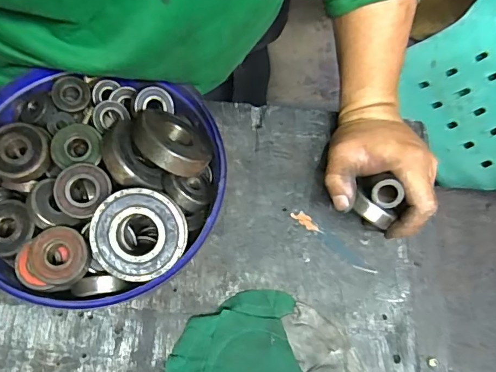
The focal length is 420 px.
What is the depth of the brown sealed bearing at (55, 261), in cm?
33.3
